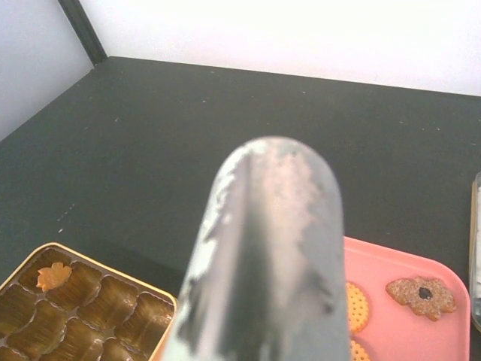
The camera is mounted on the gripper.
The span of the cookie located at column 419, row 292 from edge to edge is three centimetres.
